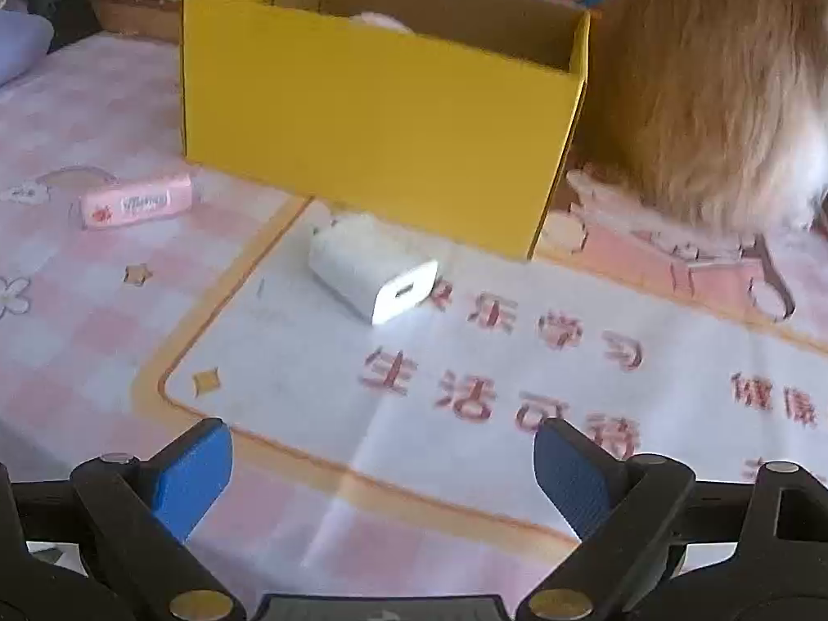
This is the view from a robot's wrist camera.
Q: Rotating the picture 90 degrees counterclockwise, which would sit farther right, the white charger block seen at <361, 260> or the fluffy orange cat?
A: The white charger block
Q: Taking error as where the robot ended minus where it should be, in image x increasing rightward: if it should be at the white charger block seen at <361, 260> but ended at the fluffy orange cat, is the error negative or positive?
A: Positive
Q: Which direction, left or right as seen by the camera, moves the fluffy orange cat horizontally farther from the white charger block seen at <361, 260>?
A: Right
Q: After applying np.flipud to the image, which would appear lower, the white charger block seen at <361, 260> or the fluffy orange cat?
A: The fluffy orange cat
